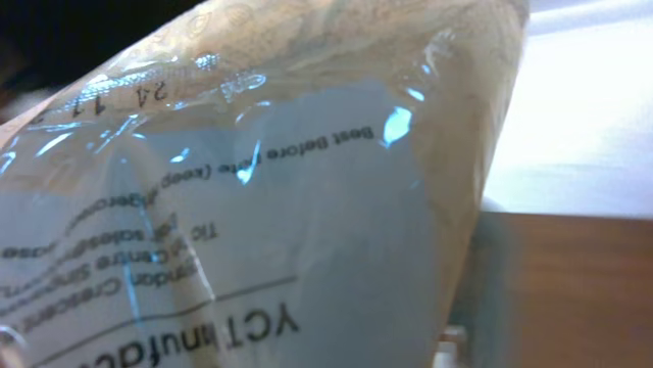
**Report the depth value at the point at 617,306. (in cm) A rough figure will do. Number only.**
49

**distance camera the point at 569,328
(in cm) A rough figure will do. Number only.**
49

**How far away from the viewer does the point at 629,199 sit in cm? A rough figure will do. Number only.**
52

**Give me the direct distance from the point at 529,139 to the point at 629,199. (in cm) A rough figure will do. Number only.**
20

